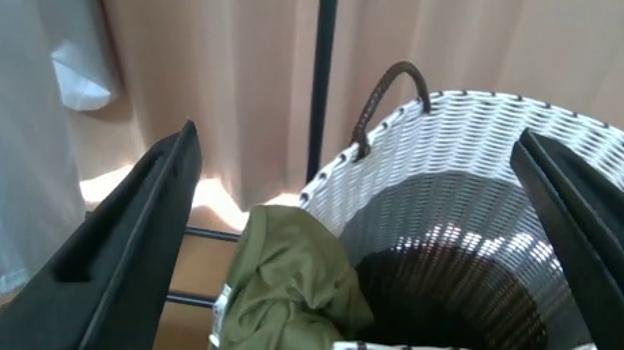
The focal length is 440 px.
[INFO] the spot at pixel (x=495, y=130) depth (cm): 63
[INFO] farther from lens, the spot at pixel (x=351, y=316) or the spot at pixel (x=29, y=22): spot at pixel (x=29, y=22)
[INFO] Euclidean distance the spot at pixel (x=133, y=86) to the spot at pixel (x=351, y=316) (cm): 67
